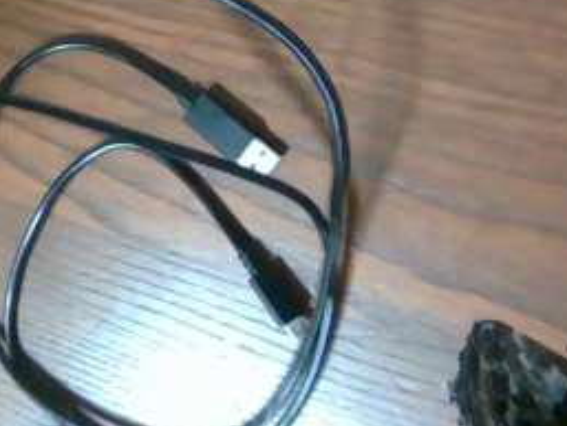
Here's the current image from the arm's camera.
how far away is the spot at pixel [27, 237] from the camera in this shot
30.2 centimeters
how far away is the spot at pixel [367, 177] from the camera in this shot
26.9 centimeters
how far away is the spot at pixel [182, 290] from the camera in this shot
29.0 centimeters
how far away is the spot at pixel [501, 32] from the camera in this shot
25.4 centimeters
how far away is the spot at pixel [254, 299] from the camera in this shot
28.4 centimeters
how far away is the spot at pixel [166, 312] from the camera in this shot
29.3 centimeters
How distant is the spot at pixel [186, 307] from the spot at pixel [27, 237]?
7.8 centimeters
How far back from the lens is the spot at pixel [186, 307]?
29.0 centimeters
